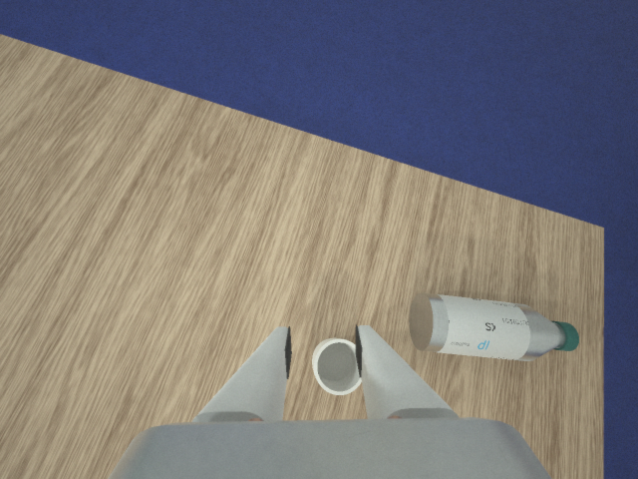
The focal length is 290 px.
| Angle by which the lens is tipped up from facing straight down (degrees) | 17 |
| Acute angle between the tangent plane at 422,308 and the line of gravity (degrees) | 0 |
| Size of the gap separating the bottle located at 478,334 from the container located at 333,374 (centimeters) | 6.2 |
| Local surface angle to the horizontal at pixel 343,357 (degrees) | 0 |
